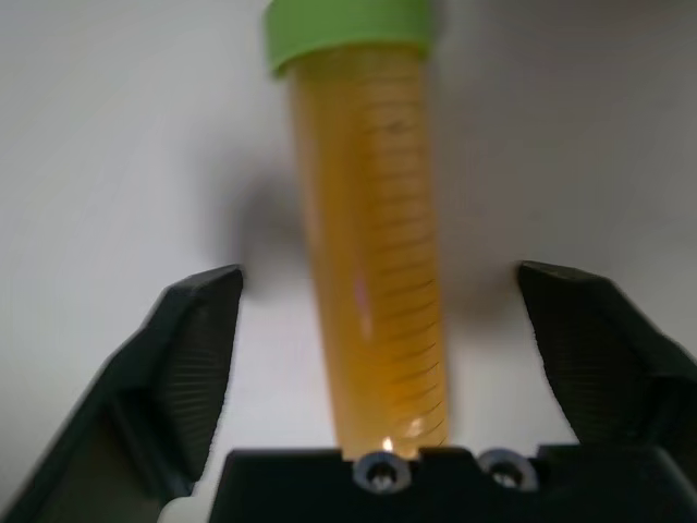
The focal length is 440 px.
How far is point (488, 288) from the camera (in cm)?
10.8
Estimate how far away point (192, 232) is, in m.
0.113
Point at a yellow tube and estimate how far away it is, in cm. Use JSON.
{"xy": [359, 109], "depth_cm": 9.0}
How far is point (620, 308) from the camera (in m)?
0.075
